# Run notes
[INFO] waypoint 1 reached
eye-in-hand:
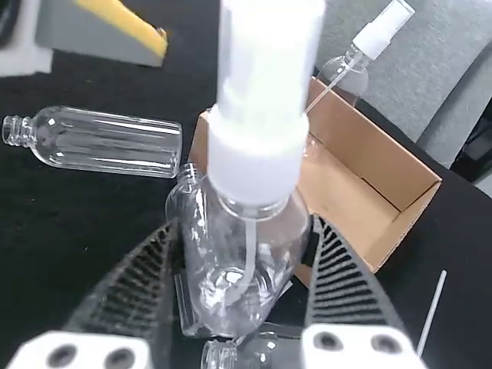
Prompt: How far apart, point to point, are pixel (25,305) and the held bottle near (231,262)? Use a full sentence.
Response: Pixel (25,305) and the held bottle near (231,262) sit about 5.6 in from each other.

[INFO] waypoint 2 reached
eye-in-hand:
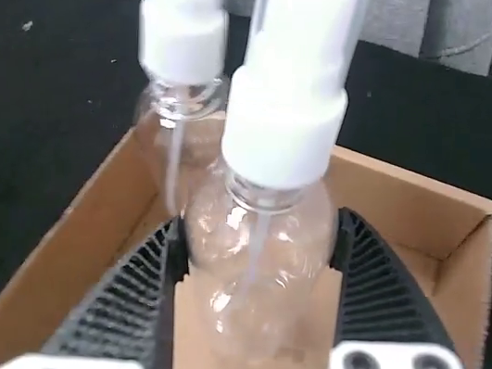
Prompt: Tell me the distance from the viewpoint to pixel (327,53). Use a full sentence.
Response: In camera coordinates, pixel (327,53) has a depth of 2.7 in.

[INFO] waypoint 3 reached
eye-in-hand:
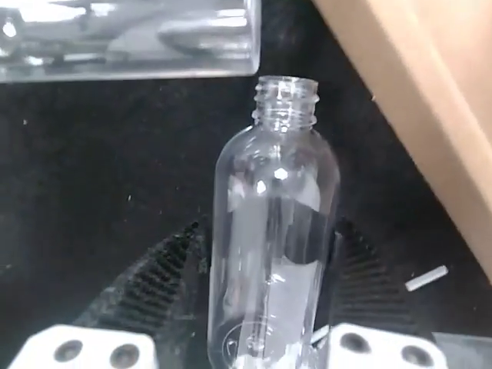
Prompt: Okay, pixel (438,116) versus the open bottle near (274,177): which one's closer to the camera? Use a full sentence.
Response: Of pixel (438,116) and the open bottle near (274,177), the one in front from the camera's view is pixel (438,116).

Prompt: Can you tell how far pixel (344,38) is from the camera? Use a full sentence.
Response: The distance from the camera to pixel (344,38) is 4.4 in.

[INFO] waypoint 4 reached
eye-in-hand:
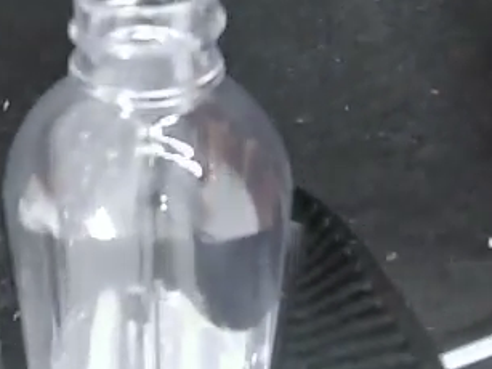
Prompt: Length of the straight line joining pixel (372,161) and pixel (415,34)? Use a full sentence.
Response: The distance from pixel (372,161) to pixel (415,34) is 1.1 in.

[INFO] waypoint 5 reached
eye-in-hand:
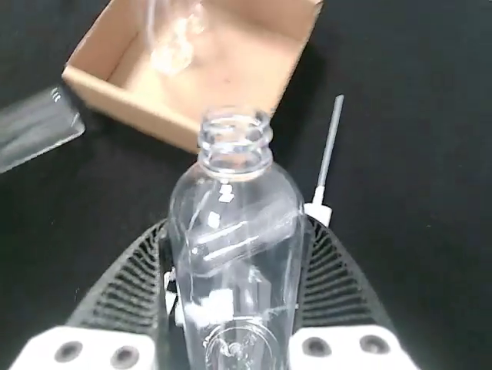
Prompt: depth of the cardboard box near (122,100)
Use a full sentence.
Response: Along the camera's viewing axis, the cardboard box near (122,100) is 10.5 in out.

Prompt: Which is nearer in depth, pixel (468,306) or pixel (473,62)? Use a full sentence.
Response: Between pixel (473,62) and pixel (468,306), the nearer to the camera turns out to be pixel (468,306).

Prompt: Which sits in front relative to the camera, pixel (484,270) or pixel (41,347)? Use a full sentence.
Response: From the camera's viewpoint, the closer of pixel (484,270) and pixel (41,347) is pixel (41,347).

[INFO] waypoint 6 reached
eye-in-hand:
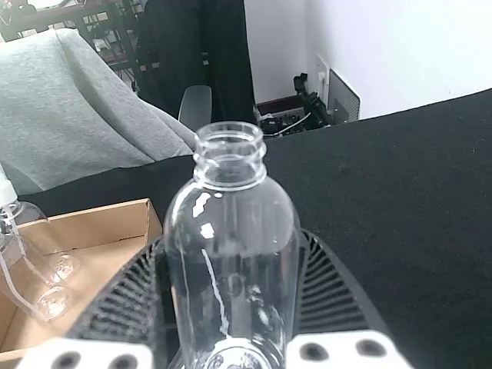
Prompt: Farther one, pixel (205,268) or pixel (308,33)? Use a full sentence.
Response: Checking pixel (205,268) against pixel (308,33), the farther from the camera turns out to be pixel (308,33).

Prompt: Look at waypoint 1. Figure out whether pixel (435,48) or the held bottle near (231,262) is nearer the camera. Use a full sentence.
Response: Comparing the held bottle near (231,262) with pixel (435,48), the nearer to the camera is the held bottle near (231,262).

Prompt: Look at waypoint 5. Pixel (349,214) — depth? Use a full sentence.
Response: By my estimate, pixel (349,214) is 11.7 in from the camera.

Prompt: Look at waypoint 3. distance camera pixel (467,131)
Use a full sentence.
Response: Relative to the camera, pixel (467,131) sits at a depth of 3.3 in.

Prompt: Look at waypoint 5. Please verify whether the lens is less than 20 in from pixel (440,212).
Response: yes

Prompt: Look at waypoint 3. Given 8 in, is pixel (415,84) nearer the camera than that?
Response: yes

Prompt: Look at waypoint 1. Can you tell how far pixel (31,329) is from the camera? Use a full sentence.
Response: The z-distance from the camera to pixel (31,329) is 7.3 in.

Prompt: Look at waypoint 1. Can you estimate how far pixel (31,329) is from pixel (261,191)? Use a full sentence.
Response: From pixel (261,191) to pixel (31,329) it is 6.5 in.

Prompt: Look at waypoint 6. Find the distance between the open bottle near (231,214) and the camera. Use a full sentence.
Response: The camera is separated from the open bottle near (231,214) by 4.0 in.

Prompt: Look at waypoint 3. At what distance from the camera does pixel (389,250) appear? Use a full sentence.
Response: Along the camera's viewing axis, pixel (389,250) is 5.9 in out.

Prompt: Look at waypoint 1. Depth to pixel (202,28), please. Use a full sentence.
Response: The depth of pixel (202,28) is 17.4 in.

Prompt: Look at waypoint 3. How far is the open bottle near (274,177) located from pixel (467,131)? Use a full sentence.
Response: The open bottle near (274,177) and pixel (467,131) sit about 1.9 in from each other.

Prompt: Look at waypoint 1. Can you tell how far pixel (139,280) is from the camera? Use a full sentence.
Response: Relative to the camera, pixel (139,280) sits at a depth of 3.9 in.

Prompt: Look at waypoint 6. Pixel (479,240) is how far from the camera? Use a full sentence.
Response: From the lens, pixel (479,240) is about 12.2 in away.

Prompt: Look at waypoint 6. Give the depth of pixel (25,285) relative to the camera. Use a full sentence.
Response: From where the picture was taken, pixel (25,285) is about 12.9 in away.

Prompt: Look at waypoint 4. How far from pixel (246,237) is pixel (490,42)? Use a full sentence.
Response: The Euclidean distance from pixel (490,42) to pixel (246,237) measures 2.5 in.

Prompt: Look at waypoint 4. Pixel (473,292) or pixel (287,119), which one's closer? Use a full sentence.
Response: Looking at pixel (287,119) and pixel (473,292), what sits nearer the lens is pixel (287,119).

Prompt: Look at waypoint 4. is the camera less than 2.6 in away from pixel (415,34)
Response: no

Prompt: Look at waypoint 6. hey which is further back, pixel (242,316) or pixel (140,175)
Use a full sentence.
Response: From the camera's viewpoint, the farther of pixel (242,316) and pixel (140,175) is pixel (140,175).

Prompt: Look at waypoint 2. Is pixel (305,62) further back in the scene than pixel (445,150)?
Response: no

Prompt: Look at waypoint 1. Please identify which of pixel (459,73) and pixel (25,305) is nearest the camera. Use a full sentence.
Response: Measured from the camera, the closer of pixel (459,73) and pixel (25,305) is pixel (25,305).

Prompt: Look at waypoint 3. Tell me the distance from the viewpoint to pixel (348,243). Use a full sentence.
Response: The camera sees pixel (348,243) at a depth of 4.5 in.

